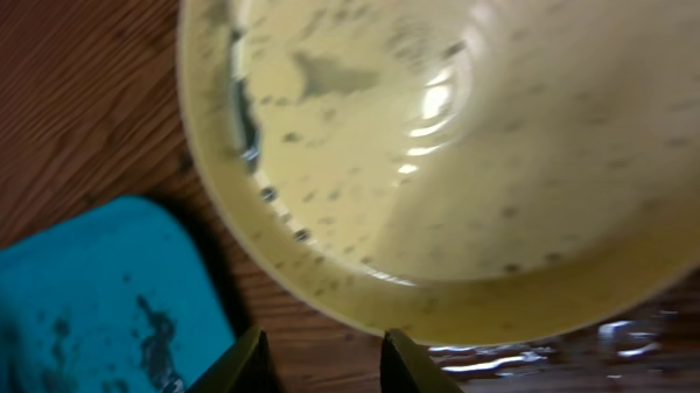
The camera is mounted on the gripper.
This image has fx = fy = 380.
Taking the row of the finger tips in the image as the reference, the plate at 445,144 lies above it.
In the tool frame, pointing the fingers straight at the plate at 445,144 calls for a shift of 4 centimetres to the right and 4 centimetres up.
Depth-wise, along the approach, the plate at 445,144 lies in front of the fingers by 6 centimetres.
